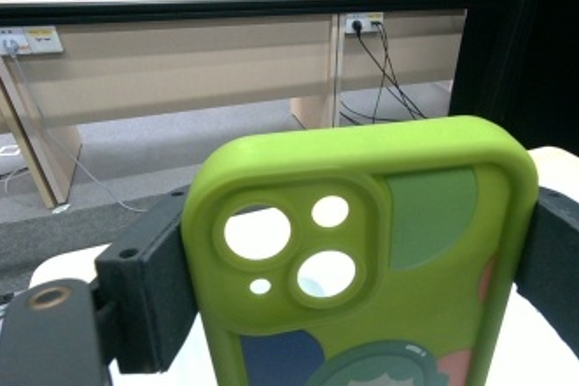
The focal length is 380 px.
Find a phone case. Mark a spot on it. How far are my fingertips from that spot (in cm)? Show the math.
Where the fingertips would meet: at (361, 201), depth ~ 11.4 cm
Phone case: at (354, 224), depth ~ 7.4 cm
Forward = object depth - fingertip depth = 7.4 - 11.4 = -4.0 cm
Right of the fingertips ~ -0.5 cm
Down from the fingertips ~ 0.2 cm
Distance = sqrt(forward**2 + right**2 + down**2) = sqrt((-4.0)**2 + (-0.5)**2 + 0.2**2) = 4.0 cm
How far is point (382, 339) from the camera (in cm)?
8.8
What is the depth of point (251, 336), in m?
0.08
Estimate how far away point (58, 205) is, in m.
1.51
